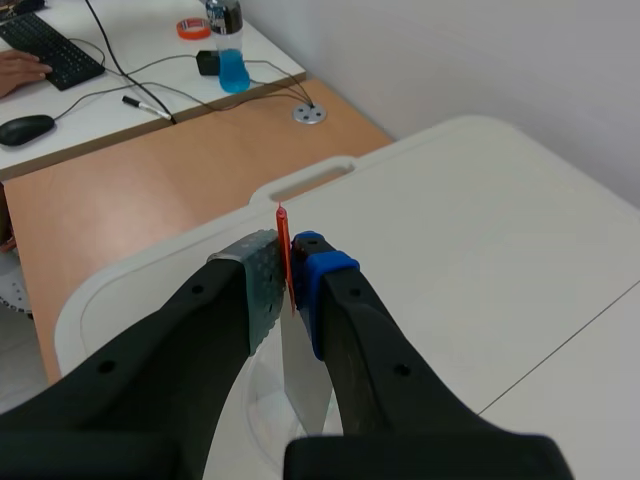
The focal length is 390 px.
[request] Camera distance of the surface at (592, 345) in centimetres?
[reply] 32.7 centimetres
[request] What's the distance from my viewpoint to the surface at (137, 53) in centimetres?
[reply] 98.7 centimetres
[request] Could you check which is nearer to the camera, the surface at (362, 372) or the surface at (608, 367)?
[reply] The surface at (362, 372)
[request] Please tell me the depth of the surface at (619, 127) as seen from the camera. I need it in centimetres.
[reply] 46.4 centimetres
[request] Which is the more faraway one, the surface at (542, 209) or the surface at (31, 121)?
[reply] The surface at (31, 121)
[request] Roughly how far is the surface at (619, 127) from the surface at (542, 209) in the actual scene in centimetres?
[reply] 16.3 centimetres
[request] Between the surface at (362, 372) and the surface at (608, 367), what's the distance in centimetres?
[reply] 34.5 centimetres
